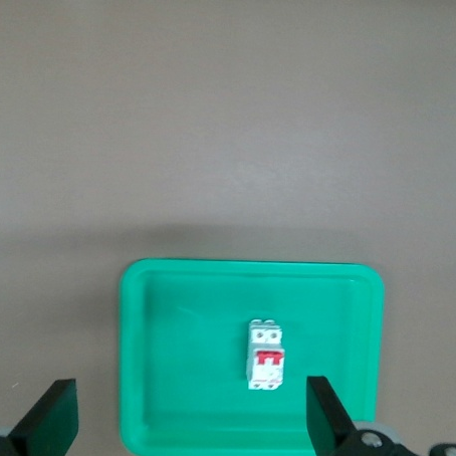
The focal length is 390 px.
what correction lines the end effector up with the green tray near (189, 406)? horizontal and vertical
Give it in centimeters. Just the number. Use signs: + is right and down. -> (-2.4, 20.7)
Tell me the along-axis distance from the gripper's tips to the green tray. Give it in centimeters. Just the number. -> 34.7
